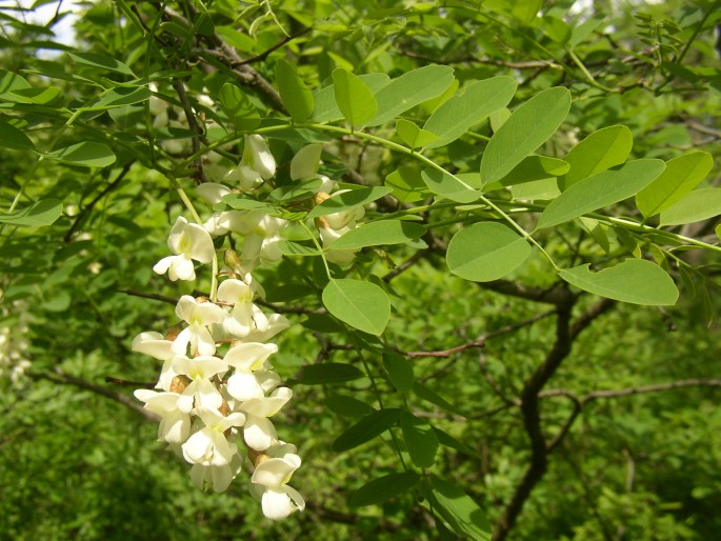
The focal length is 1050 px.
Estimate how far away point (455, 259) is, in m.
0.305
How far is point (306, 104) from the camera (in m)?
0.344
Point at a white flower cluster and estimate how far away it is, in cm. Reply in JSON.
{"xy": [224, 356], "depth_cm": 31.6}
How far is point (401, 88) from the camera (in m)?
0.350
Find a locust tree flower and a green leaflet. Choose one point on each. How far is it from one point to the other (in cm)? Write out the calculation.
Locust tree flower: pixel (278, 482), depth ~ 31.6 cm
Green leaflet: pixel (601, 191), depth ~ 31.2 cm
Difference in the image plane ~ 13.0 cm
Depth difference = 31.6 - 31.2 = 0.4 cm
Total distance = sqrt(difference in the image plane**2 + depth difference**2) = sqrt(13.0**2 + 0.4**2) = 13.0 cm
